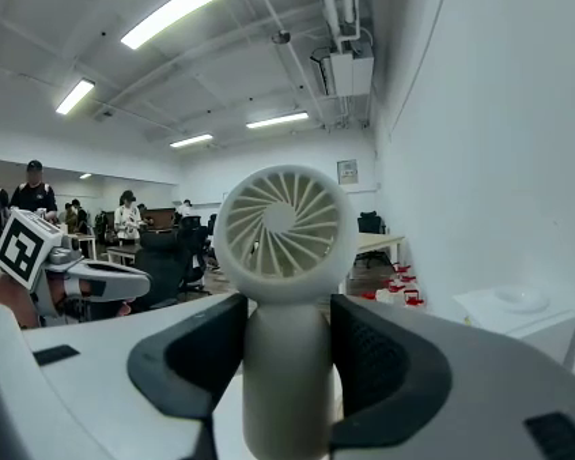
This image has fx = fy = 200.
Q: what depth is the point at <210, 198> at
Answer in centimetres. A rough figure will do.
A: I'd say 582 cm.
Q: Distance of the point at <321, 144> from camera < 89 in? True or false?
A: false
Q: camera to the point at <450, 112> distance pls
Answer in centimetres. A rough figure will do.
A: The depth is 87 cm.
